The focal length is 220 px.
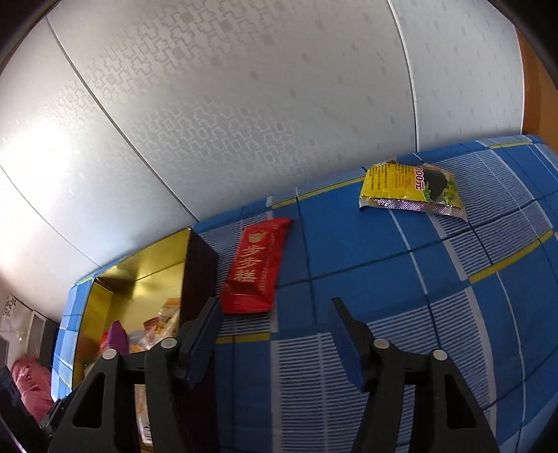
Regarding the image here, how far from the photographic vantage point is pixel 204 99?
21.0 centimetres

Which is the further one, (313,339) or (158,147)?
(158,147)

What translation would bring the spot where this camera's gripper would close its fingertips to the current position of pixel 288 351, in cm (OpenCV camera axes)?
(1.0, 5.4, 3.2)

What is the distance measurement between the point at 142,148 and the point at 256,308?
27.1cm

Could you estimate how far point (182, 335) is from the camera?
0.262 ft

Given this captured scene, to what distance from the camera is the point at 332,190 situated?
24.6 centimetres

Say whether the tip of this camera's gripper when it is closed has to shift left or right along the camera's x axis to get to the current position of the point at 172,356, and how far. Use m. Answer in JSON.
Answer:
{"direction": "left", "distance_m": 0.040}

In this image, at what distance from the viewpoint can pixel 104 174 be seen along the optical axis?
26.4 centimetres

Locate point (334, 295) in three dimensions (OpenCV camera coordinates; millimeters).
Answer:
(50, 45, 174)

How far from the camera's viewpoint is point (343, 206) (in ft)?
0.74

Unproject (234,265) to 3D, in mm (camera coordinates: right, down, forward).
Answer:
(-43, 24, 221)

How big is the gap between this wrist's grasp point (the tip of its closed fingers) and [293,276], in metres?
0.07

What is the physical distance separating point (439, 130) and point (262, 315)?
14.70 inches

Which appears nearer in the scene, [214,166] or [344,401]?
[344,401]

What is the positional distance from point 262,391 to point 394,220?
0.20m

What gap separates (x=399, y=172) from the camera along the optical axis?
180mm

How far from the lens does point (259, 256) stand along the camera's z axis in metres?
0.21

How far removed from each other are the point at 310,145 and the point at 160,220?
0.29 meters

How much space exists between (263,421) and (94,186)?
42.9 cm

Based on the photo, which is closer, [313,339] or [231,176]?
[313,339]

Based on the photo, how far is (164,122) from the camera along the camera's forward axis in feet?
0.73

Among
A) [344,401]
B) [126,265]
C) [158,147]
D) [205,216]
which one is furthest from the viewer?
[205,216]

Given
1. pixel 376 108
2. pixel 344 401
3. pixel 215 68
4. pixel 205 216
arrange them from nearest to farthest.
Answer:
pixel 344 401 < pixel 215 68 < pixel 376 108 < pixel 205 216

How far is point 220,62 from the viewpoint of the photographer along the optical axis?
17.4 centimetres

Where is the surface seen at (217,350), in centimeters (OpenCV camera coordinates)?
(-5.6, 10.6, 18.5)

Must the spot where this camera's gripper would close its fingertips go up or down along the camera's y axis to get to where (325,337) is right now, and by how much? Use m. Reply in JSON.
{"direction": "down", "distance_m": 0.039}

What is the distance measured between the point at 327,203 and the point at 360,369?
0.20m
